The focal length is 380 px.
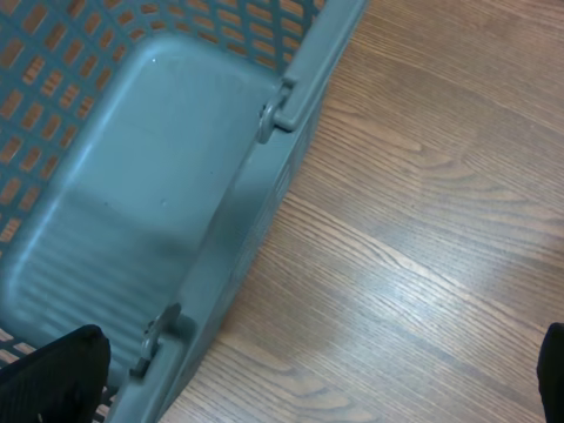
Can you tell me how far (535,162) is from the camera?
0.411 meters

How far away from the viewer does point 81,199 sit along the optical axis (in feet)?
1.454

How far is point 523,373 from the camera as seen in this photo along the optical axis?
14.73 inches

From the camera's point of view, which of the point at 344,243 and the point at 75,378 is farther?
the point at 344,243

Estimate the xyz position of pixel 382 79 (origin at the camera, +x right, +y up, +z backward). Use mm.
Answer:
(120, 158, -448)

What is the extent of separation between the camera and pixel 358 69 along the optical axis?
1.485 feet

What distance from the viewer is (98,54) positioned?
0.417 meters

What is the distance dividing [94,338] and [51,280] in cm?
39.7

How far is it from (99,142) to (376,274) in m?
0.348

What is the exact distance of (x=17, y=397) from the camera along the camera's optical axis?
7.1cm

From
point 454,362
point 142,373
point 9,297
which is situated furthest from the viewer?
point 9,297

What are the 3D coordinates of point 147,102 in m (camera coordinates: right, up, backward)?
(-0.156, 0.127, -0.460)

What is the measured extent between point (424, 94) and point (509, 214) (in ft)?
0.551

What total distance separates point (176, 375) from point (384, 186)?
1.088ft

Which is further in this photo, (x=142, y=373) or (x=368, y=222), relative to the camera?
(x=368, y=222)

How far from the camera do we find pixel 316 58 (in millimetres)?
154

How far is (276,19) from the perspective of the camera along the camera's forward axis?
33.4 cm

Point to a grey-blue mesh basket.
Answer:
(111,201)
